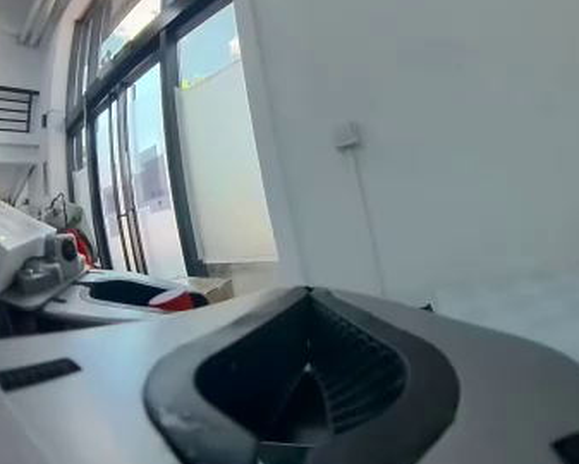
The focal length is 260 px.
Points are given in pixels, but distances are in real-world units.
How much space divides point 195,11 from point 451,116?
189.0 centimetres

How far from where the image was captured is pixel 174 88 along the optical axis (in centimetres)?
164.6

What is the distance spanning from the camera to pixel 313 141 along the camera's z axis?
890 millimetres

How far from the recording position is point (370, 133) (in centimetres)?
78.3

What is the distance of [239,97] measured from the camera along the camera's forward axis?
138.7 cm

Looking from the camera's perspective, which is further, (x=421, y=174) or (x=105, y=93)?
(x=105, y=93)

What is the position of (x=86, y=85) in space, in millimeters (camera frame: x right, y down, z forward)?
(-2526, -1606, 2406)

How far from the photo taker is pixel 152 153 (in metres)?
1.883

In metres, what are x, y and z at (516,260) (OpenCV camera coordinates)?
(0.677, 0.123, 0.638)

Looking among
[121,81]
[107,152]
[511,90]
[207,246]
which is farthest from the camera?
[107,152]

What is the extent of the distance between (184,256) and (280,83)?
1.372 meters

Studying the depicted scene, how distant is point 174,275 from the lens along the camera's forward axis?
6.548ft

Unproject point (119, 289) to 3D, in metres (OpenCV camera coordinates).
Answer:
(-0.144, 0.054, 0.208)

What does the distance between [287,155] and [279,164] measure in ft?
0.158

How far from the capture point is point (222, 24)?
4.544 ft

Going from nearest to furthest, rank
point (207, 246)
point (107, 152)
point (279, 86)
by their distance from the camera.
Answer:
point (279, 86), point (207, 246), point (107, 152)

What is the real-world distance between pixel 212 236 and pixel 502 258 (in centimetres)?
156.3

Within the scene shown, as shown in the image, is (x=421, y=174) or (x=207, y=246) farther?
(x=207, y=246)

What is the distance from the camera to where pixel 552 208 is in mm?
549

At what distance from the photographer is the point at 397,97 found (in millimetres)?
707

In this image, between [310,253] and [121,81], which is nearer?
[310,253]

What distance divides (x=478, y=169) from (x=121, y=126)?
105.06 inches

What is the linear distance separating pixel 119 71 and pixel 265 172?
2.131 m
